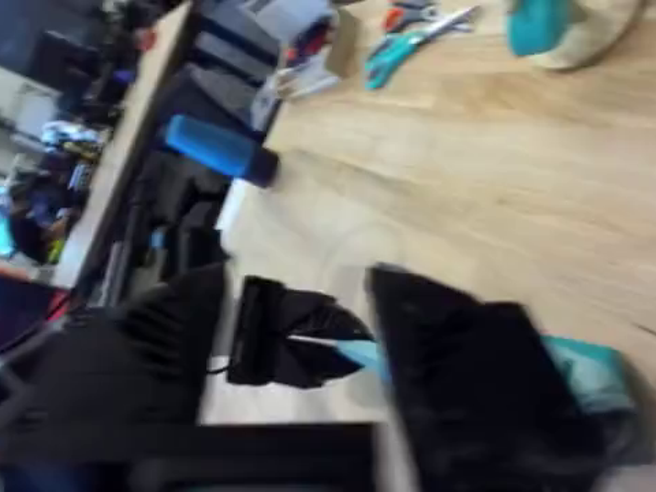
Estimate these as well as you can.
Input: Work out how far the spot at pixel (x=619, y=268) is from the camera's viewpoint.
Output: About 374 millimeters
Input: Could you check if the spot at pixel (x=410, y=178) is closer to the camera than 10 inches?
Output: No
